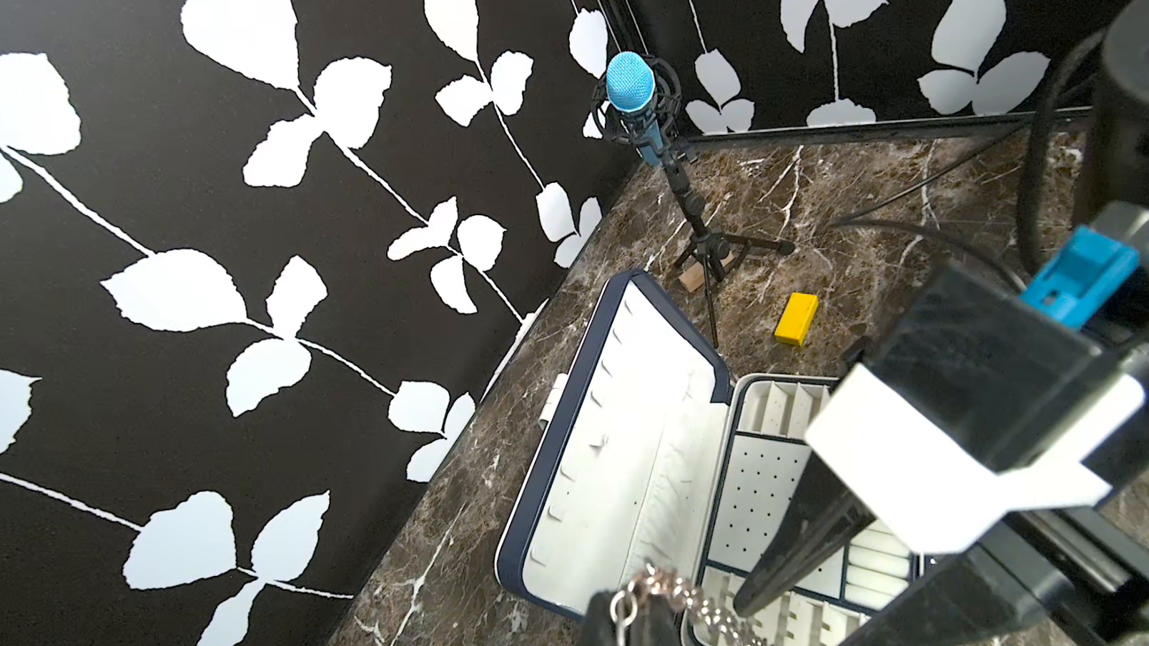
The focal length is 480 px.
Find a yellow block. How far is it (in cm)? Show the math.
Location: (794, 324)
Edges: (787, 343), (806, 294)
Size in the image = √((806 − 787)² + (343 − 294)²) = 53 px
True size ≈ 6.2 cm
Distance = focal length × true size ÷ size in the image = 480 × 6.2 ÷ 53 = 56.2 cm
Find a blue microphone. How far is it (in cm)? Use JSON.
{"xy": [633, 95], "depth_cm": 47.8}
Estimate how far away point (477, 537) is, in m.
0.59
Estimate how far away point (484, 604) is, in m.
0.54
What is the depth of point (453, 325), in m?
0.70
